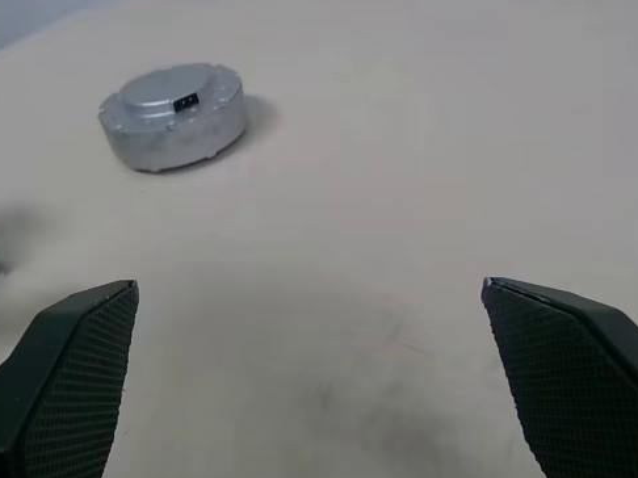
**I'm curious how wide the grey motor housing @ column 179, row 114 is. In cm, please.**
roughly 8.4 cm

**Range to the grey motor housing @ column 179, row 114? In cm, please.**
roughly 30.1 cm

